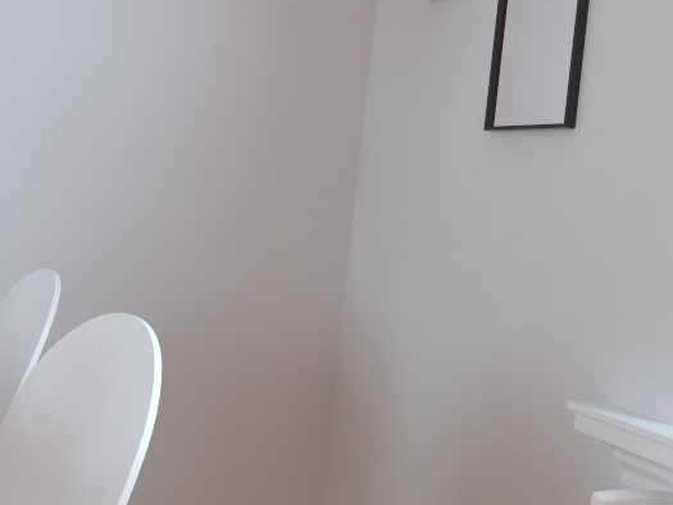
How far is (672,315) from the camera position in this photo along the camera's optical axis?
1.52 metres

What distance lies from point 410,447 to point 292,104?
765 mm

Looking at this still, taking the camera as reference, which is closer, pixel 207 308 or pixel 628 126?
pixel 628 126

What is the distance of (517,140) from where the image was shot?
1.90 meters

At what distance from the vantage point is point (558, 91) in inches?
70.3

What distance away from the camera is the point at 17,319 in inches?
78.2

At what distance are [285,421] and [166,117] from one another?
70 cm

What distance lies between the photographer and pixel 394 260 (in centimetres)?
229

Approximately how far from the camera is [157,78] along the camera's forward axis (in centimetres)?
231

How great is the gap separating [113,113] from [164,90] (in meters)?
0.12

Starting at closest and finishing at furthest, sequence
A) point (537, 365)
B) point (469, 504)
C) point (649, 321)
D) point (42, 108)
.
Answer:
1. point (649, 321)
2. point (537, 365)
3. point (469, 504)
4. point (42, 108)

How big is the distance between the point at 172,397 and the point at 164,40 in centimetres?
75

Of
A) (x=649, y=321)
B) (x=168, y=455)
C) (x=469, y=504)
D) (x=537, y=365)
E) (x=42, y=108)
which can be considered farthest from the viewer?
(x=168, y=455)

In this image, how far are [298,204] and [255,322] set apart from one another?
0.88ft

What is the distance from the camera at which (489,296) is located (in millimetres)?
1945

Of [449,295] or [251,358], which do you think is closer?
[449,295]

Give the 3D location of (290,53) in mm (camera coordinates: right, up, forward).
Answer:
(-99, 426, 2412)

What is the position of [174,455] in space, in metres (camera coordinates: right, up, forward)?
(-0.34, -0.43, 2.39)

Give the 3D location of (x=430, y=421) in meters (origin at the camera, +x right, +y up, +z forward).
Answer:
(0.17, -0.30, 2.10)

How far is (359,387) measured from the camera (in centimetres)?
239

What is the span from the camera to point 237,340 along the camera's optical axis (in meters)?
2.42

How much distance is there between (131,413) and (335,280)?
4.00 feet
